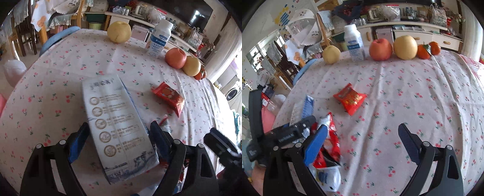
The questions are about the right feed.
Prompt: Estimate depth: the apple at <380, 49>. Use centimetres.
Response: 23.8 cm

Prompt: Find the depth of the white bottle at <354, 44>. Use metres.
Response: 0.257 m

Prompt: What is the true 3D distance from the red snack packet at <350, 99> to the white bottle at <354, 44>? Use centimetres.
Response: 18.9 cm

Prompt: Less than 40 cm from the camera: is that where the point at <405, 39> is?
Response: Yes

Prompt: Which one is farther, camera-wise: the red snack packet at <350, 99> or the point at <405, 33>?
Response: The point at <405, 33>

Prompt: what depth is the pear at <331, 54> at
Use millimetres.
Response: 320 mm

